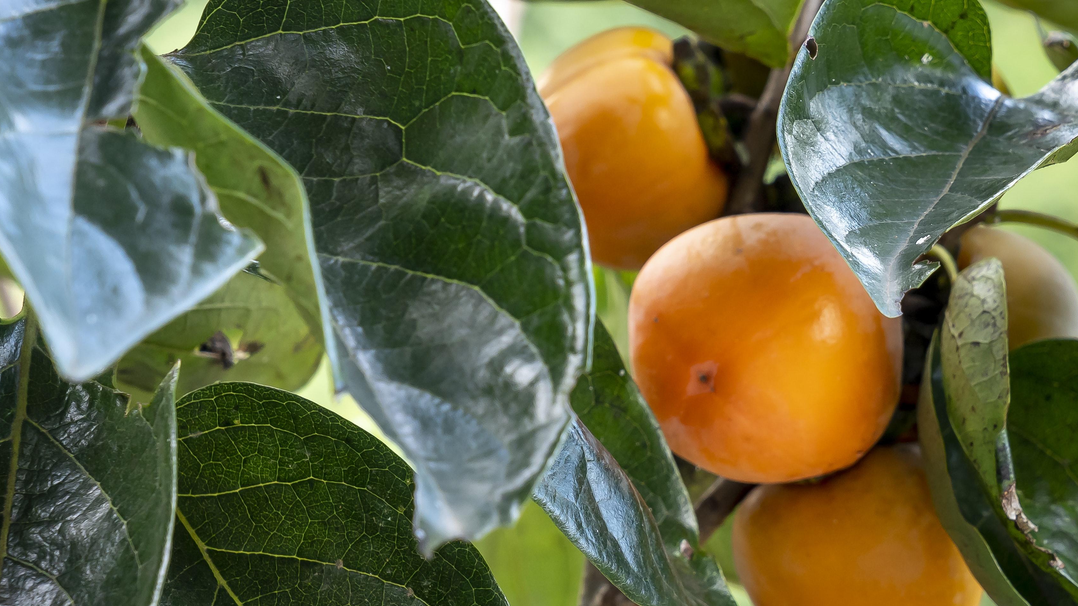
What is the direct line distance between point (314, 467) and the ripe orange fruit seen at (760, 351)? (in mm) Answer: 124 millimeters
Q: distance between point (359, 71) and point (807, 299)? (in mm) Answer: 155 millimeters
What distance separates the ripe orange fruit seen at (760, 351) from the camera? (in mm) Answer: 463 millimeters
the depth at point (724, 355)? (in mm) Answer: 466 millimeters
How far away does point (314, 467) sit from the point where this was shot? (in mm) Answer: 422 millimeters
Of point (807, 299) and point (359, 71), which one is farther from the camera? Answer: point (807, 299)
